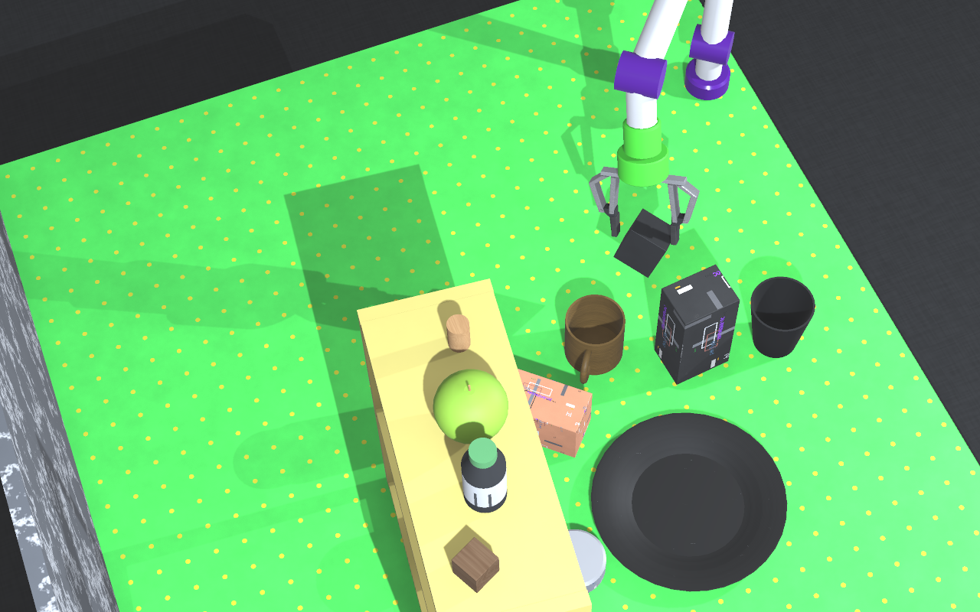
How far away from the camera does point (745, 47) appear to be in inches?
141.85

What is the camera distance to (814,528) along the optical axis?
92.56 inches

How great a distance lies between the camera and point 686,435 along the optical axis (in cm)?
241.6

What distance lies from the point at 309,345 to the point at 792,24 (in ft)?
5.162

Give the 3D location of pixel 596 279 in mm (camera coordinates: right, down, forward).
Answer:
(158, -39, 2565)

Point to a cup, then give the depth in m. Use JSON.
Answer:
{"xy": [780, 315], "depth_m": 2.505}

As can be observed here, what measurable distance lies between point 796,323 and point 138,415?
0.957 meters

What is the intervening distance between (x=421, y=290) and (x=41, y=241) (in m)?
0.590

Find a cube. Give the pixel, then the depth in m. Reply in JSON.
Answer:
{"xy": [475, 564], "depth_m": 1.809}

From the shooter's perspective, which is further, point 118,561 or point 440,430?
point 118,561

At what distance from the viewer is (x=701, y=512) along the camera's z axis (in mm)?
2362

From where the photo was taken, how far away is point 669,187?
2343 mm

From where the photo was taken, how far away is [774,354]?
2.477 metres

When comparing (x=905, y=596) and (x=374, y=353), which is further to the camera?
(x=905, y=596)

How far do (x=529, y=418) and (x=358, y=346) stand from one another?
63.0cm

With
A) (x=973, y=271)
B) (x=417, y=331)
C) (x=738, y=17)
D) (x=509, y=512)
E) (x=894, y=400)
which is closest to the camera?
(x=509, y=512)

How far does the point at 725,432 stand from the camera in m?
2.411

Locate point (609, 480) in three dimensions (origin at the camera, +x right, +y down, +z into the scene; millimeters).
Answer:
(166, 241, 2380)

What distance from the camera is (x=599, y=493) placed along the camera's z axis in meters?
2.367
